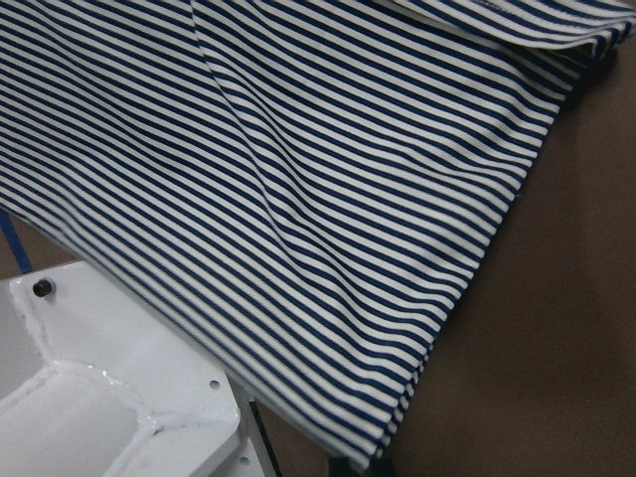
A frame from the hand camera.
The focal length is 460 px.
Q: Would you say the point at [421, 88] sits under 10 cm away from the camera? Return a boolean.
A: False
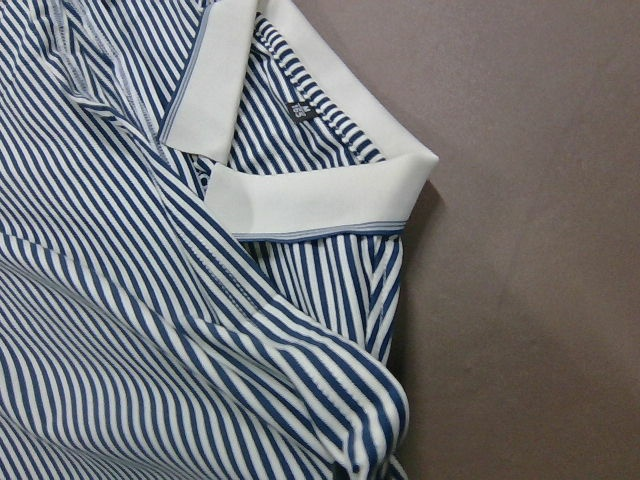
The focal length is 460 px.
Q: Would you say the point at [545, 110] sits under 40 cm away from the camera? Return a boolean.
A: True
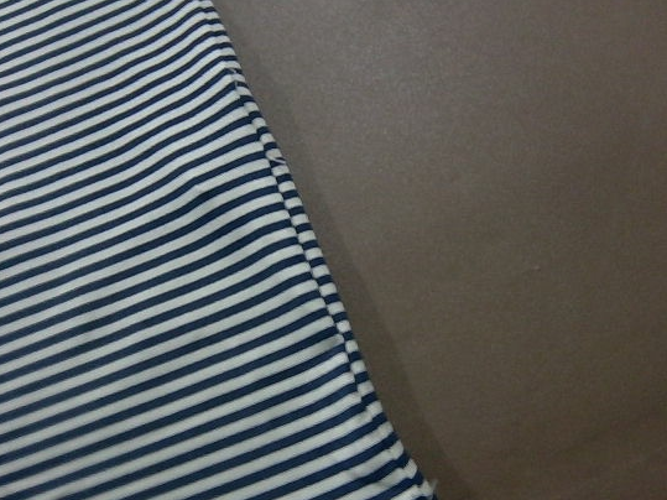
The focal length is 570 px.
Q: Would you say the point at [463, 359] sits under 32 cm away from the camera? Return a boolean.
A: True
